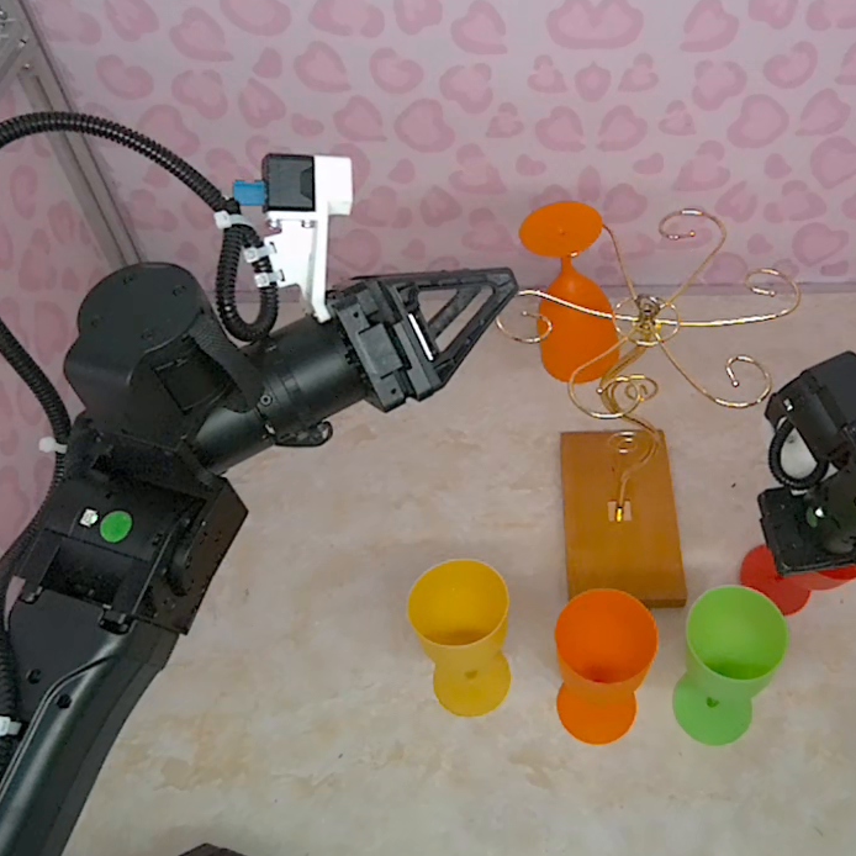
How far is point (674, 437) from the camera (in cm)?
107.7
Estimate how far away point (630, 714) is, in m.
0.88
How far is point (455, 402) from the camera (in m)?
1.13
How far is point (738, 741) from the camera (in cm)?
86.3
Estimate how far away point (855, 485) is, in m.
0.61
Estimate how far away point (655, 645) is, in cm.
75.3
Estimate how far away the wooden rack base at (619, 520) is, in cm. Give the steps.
Edge pixels: (563, 522), (675, 517)
Actual size ≈ 12.2 cm
Size in the image = √((675 - 563)² + (522 - 517)²) = 112 px
Focal length ≈ 920 px
Distance from the camera = focal length · actual size / size in the image = 920 · 12.2 / 112 = 100.2 cm
